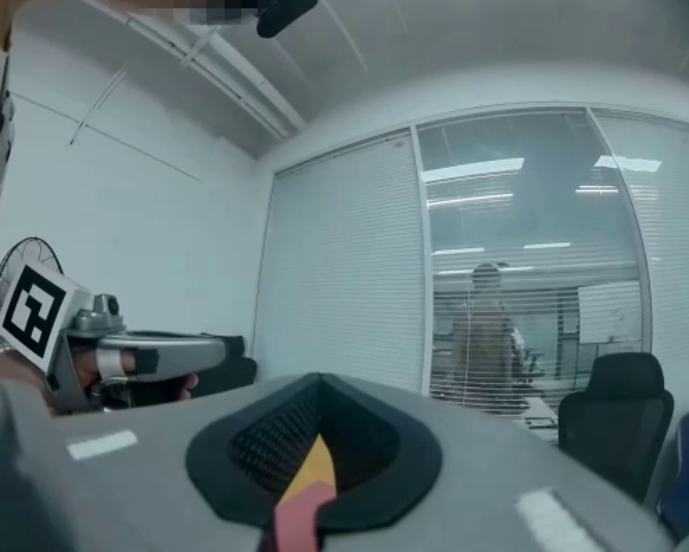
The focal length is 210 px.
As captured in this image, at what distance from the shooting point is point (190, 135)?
116.7cm

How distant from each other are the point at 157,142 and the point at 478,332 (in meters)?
2.185

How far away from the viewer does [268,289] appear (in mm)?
1348

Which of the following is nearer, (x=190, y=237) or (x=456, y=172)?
(x=456, y=172)

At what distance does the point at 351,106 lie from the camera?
132.6 cm

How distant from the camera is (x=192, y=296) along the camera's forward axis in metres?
1.190

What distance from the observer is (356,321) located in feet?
3.433

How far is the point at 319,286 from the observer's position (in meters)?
1.178

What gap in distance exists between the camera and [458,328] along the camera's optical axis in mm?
844

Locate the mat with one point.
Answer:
(289, 533)

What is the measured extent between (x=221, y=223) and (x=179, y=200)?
35.3 cm

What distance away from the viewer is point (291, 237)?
133.6cm

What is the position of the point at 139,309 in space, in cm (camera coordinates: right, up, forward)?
(-120.5, -21.0, 89.7)

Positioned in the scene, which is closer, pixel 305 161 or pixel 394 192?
pixel 394 192

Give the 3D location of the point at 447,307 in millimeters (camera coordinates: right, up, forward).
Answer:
(450, -136, 879)

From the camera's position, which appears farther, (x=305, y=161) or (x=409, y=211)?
(x=305, y=161)

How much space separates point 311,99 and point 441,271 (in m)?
1.850

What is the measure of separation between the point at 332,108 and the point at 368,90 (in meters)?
0.317
